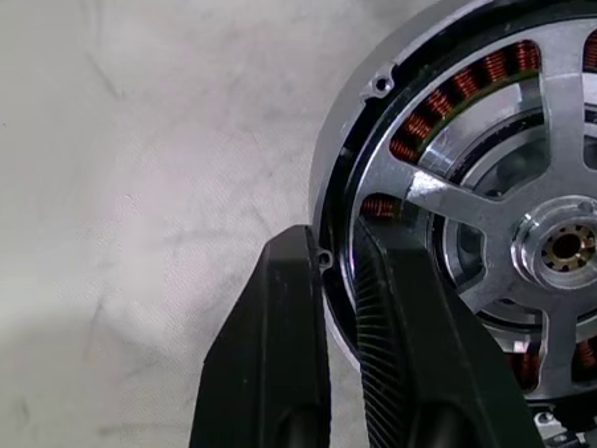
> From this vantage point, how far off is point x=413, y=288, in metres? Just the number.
0.072
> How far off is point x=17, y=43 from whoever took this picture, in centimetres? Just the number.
16.7
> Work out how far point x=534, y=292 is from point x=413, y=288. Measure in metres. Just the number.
0.043
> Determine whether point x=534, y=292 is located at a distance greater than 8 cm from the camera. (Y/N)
Y.
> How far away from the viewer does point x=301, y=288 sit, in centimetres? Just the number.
7.3
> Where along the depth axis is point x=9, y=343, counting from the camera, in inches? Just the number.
7.3
